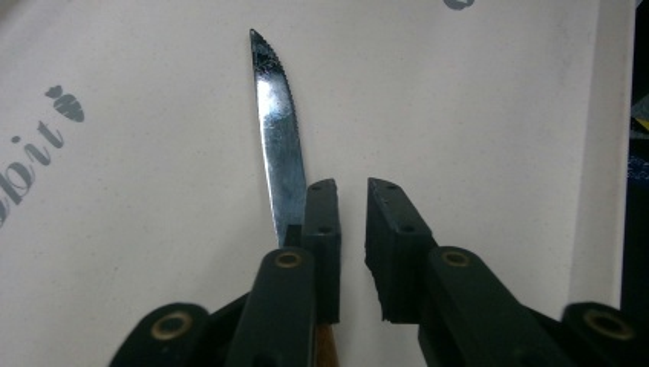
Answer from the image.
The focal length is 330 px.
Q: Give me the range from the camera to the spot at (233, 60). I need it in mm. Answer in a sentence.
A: Along the camera's viewing axis, the spot at (233, 60) is 147 millimetres out.
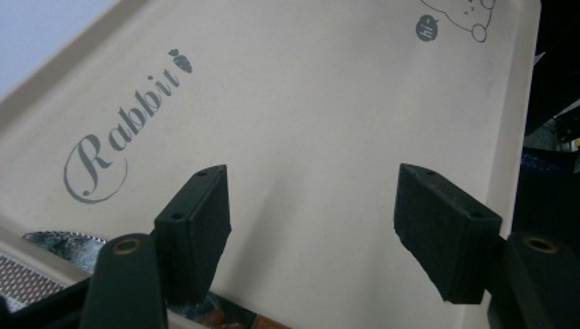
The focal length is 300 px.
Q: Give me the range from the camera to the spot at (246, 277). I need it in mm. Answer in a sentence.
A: Along the camera's viewing axis, the spot at (246, 277) is 146 millimetres out.
